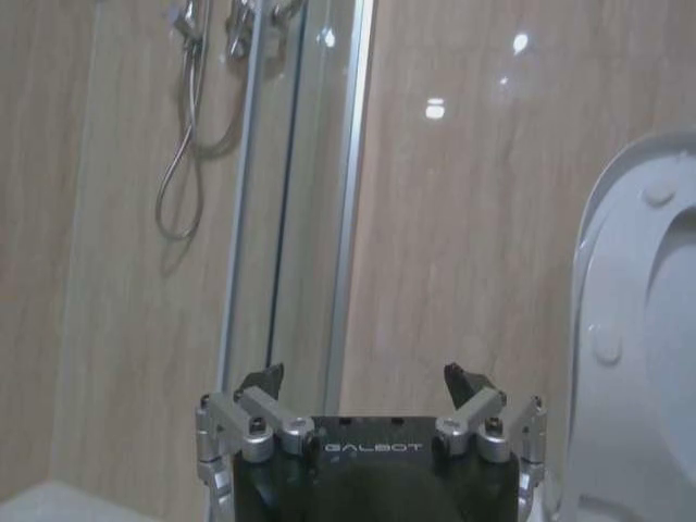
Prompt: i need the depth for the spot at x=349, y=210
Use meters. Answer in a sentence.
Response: The spot at x=349, y=210 sits 0.870m from the camera.

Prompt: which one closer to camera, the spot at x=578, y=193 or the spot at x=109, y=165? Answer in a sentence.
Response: Between the spot at x=109, y=165 and the spot at x=578, y=193, the nearer to the camera turns out to be the spot at x=578, y=193.

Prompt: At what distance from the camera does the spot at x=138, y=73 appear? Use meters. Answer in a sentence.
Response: The range from the camera to the spot at x=138, y=73 is 1.046m.

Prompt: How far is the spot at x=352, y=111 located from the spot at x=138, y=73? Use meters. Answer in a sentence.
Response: The straight-line distance between the spot at x=352, y=111 and the spot at x=138, y=73 is 0.674m.

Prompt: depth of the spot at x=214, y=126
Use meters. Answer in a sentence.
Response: From where the picture was taken, the spot at x=214, y=126 is about 0.984m away.

